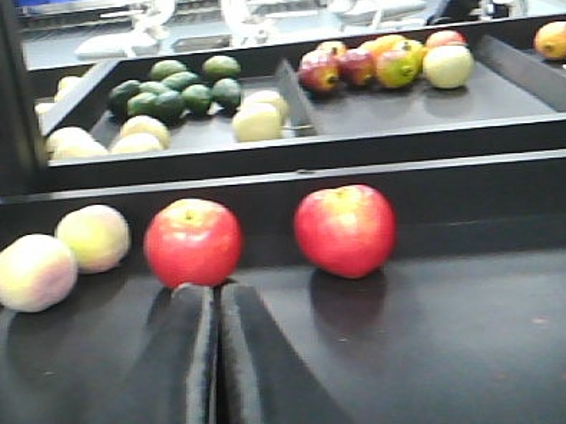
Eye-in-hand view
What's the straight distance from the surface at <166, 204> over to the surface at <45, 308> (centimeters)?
18.3 cm
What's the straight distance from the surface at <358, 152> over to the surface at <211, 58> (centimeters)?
73.5 cm
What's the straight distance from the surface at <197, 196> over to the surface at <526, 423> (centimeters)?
42.5 cm
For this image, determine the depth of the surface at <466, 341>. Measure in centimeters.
61.7 cm
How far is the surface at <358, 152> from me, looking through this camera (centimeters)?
91.1 cm
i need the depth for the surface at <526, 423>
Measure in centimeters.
52.5 cm
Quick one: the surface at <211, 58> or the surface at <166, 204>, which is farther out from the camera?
the surface at <211, 58>
